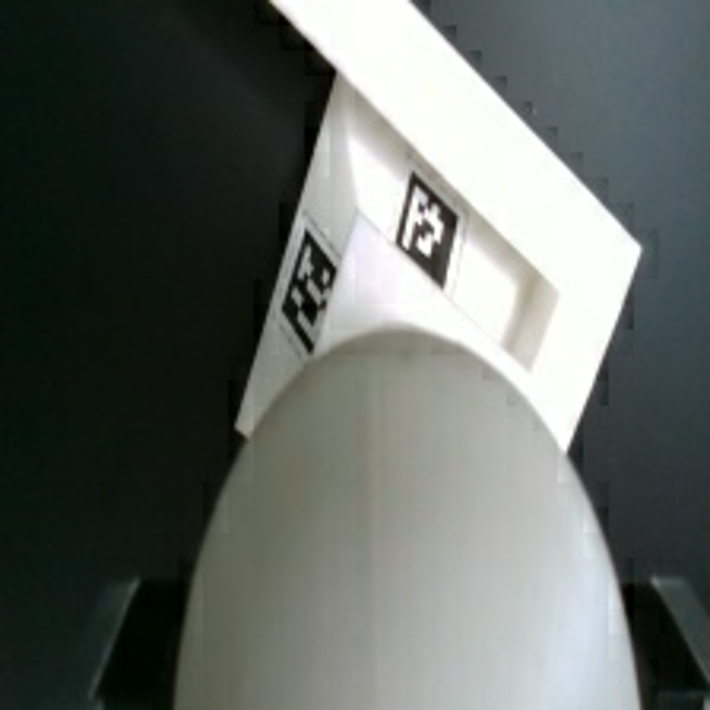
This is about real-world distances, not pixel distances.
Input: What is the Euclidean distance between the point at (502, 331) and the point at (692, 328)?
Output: 3.2 in
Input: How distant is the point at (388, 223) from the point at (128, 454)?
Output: 4.7 in
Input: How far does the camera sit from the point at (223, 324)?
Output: 7.8 in
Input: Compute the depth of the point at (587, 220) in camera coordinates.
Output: 6.5 in
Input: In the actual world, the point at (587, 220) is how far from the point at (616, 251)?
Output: 0.5 in
